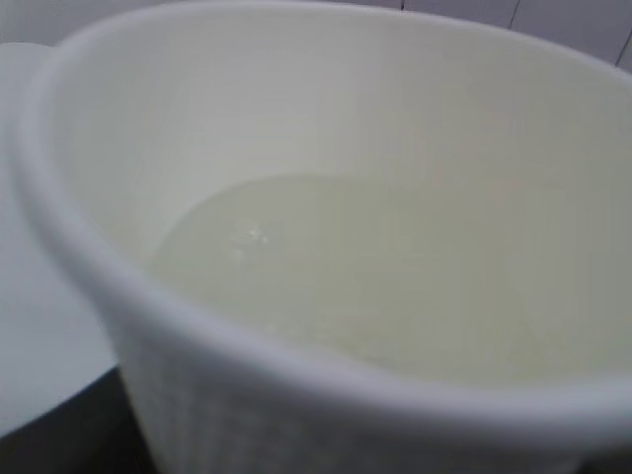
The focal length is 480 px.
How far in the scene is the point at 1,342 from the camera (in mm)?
217

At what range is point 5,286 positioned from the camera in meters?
0.24

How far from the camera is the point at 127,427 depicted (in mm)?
87

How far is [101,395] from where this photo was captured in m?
0.08

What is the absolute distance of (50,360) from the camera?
212mm

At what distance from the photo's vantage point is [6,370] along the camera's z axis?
0.675ft

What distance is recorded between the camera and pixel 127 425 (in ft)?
0.28

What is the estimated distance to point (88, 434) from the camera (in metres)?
0.07
